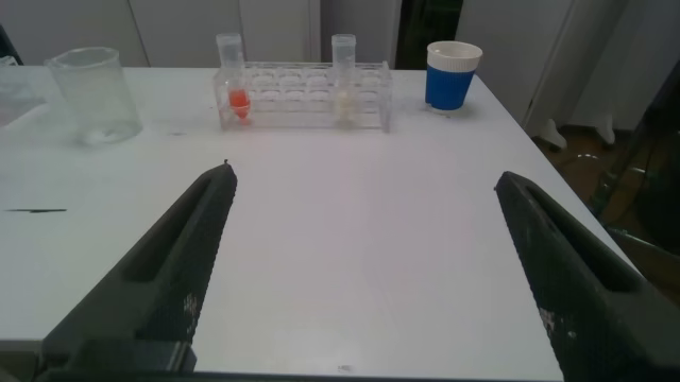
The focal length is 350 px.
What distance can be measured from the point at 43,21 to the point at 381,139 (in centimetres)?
142.0

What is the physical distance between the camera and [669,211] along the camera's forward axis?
123.1cm

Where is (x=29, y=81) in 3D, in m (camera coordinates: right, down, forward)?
(-0.559, -0.206, 0.619)

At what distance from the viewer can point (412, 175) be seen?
40.9 centimetres

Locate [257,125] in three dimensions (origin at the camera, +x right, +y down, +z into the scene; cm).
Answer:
(-11.5, -10.0, 49.8)

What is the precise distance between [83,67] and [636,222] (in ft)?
5.882

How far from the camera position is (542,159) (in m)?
0.435

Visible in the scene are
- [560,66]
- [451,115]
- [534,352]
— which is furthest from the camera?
[560,66]

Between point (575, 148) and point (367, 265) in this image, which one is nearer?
point (367, 265)

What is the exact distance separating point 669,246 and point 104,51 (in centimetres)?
176.0

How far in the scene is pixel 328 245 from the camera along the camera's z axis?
0.326 m

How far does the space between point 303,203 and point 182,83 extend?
40.6 cm

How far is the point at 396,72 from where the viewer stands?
662 millimetres

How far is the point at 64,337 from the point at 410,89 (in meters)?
0.602

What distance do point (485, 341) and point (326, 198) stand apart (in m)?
0.201

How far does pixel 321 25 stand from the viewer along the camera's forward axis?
3.984 ft

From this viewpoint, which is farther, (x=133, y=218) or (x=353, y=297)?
(x=133, y=218)

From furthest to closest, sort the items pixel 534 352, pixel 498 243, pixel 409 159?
pixel 409 159
pixel 498 243
pixel 534 352

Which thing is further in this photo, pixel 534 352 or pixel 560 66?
pixel 560 66

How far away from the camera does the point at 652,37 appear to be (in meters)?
1.547

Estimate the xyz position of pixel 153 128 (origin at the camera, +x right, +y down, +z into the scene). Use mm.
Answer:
(-263, -94, 491)

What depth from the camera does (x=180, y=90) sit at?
0.591 metres

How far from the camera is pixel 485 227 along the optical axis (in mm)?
344
